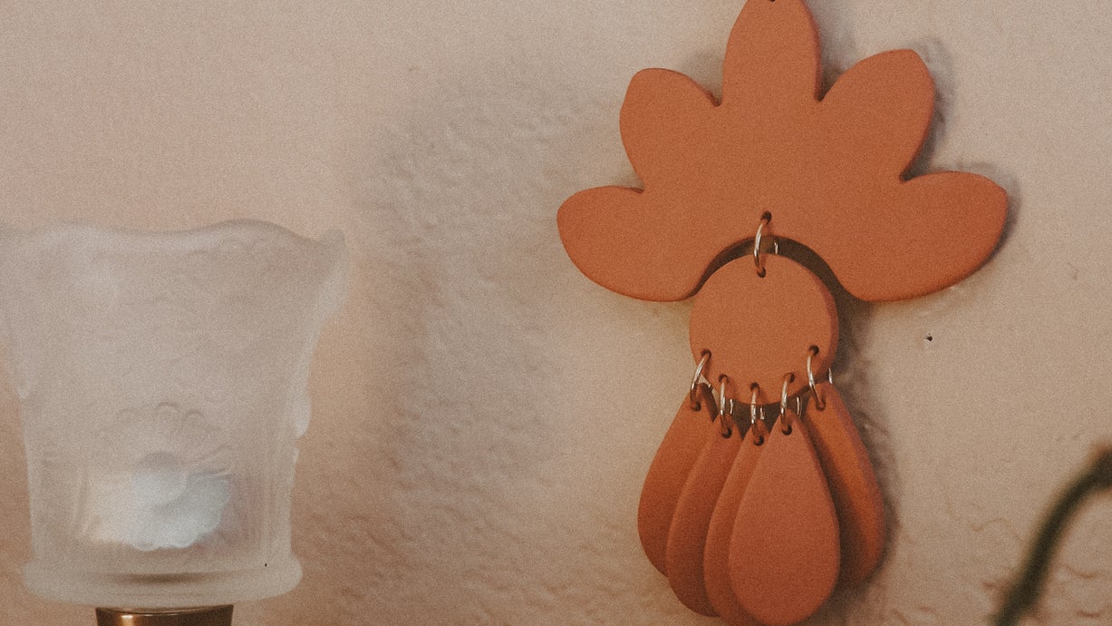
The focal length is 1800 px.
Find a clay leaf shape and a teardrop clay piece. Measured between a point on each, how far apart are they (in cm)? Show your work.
Clay leaf shape: pixel (784, 172), depth ≈ 46.8 cm
Teardrop clay piece: pixel (786, 533), depth ≈ 45.0 cm
Difference in the image plane ≈ 9.1 cm
Depth difference = 46.8 - 45.0 = 1.8 cm
Straight-line distance = √(difference in the image plane² + depth difference²) = √(9.1² + 1.8²) = 9.3 cm
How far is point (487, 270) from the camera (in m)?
0.525
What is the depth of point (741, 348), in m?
0.466
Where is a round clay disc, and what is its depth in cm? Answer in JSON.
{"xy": [762, 326], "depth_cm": 46.3}
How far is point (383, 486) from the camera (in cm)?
53.5
